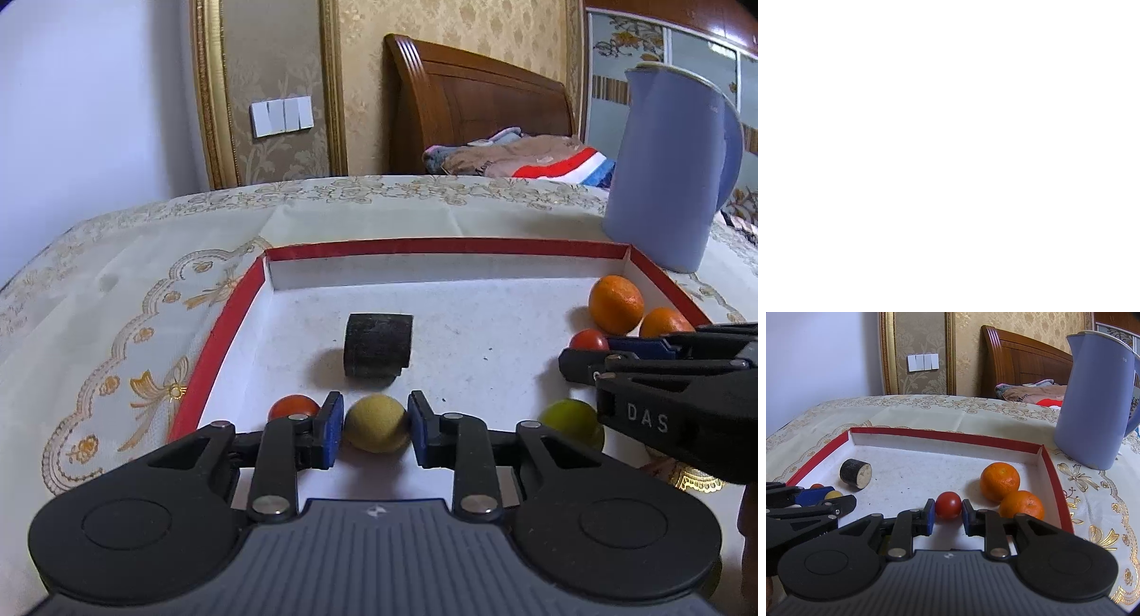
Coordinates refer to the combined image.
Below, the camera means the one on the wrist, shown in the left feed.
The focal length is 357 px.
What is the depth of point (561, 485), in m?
0.061
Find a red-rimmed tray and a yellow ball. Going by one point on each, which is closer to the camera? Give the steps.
Red-rimmed tray: at (219, 330), depth ~ 18.1 cm
Yellow ball: at (376, 424), depth ~ 13.7 cm
Depths: 13.7 < 18.1
Closer to the camera: yellow ball
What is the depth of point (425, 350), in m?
0.210
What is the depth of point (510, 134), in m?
1.318
